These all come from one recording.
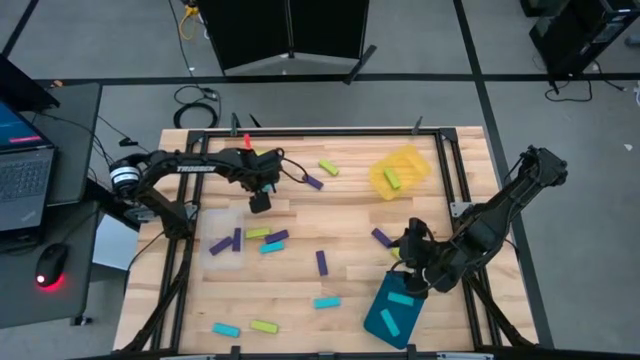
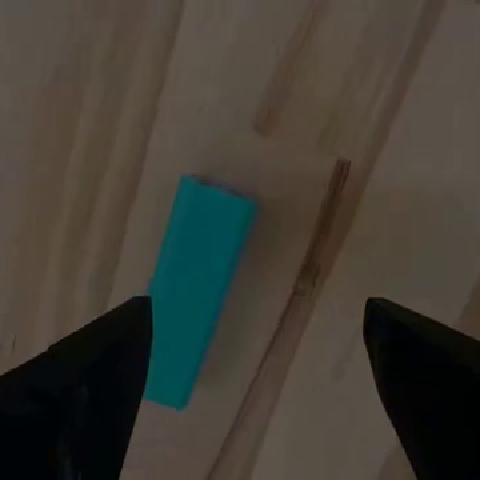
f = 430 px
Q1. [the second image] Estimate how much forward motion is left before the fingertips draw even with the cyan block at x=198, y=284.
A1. Moving straight along its axis, the tool tip reaches the level of the cyan block at x=198, y=284 after 2.5 cm.

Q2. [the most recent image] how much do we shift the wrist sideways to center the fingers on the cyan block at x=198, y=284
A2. The TCP must translate sideways to align with the cyan block at x=198, y=284, by 1.7 cm to the left.

